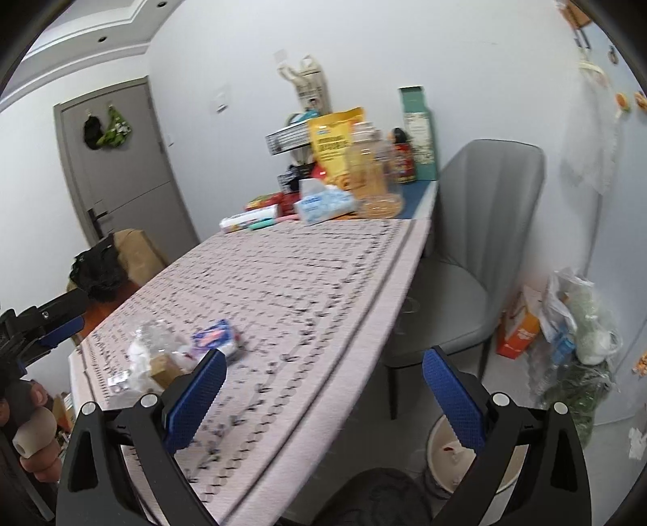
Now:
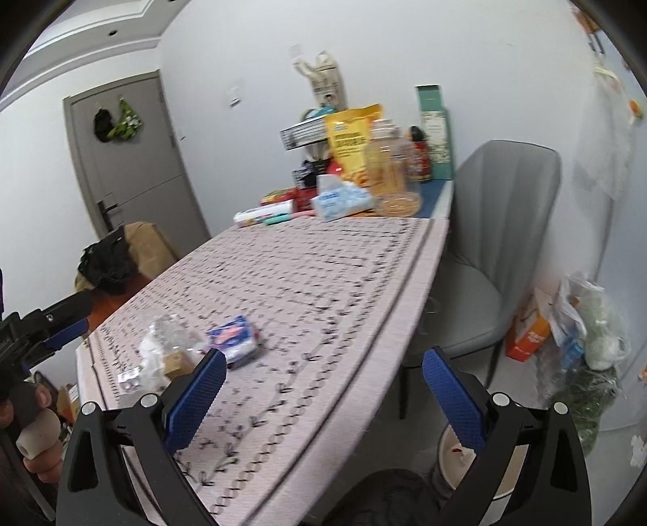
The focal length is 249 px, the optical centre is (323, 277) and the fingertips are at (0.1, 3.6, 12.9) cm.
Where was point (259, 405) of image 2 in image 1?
[239, 405]
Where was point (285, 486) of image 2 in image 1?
[263, 482]
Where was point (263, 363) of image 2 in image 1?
[244, 364]
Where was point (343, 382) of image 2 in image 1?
[319, 381]
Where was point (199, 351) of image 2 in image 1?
[183, 354]
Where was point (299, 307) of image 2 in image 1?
[279, 310]
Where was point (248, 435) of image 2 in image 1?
[229, 433]
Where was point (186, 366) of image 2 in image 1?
[171, 368]
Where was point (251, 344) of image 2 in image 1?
[231, 347]
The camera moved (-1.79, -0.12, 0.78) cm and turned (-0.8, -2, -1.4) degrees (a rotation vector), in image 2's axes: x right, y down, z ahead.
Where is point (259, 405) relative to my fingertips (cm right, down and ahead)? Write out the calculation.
In image 1: (239, 405)
Lens distortion: too large to triangulate
Depth ~ 22.4 cm
Right of the camera ~ -6.5 cm
Down from the camera ~ 13.0 cm
From the fingertips = (right, down, depth) - fingertips = (-6.5, 13.0, 22.4) - (0.1, 3.6, 12.9) = (-6.6, 9.4, 9.5) cm
Would the fingertips close on that exact spot? no
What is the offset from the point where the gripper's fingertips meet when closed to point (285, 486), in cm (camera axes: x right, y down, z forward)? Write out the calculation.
In image 1: (263, 482)
Lens distortion: too large to triangulate
Depth ~ 14.8 cm
Right of the camera ~ -3.1 cm
Down from the camera ~ 17.0 cm
From the fingertips = (right, down, depth) - fingertips = (-3.1, 17.0, 14.8) - (0.1, 3.6, 12.9) = (-3.2, 13.4, 1.9) cm
Would the fingertips close on that exact spot? no
